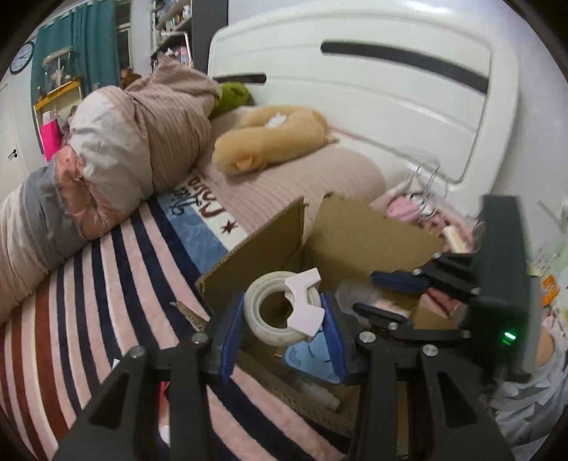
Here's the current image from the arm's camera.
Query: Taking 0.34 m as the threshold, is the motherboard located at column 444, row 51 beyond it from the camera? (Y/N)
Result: Motherboard not found.
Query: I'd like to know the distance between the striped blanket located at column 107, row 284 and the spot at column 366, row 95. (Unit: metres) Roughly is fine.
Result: 0.81
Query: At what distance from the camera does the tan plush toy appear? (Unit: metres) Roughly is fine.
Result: 0.43
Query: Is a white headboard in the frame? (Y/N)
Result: Y.
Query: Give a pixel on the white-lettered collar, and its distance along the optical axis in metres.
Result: Not in the image.
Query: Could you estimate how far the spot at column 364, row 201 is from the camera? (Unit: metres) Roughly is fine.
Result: 0.39
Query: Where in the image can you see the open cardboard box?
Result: column 355, row 231
